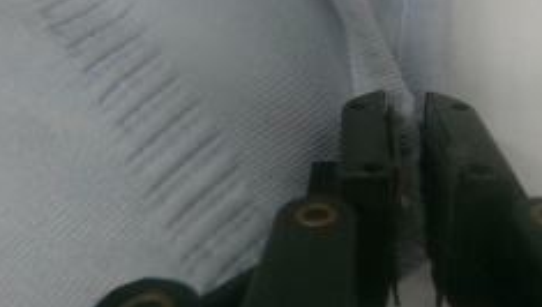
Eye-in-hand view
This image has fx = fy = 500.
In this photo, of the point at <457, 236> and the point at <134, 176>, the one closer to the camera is the point at <457, 236>.
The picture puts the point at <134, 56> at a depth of 117 mm.
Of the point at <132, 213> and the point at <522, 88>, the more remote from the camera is the point at <522, 88>.
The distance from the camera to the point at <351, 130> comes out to 91 mm.
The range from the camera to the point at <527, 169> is 128 mm.
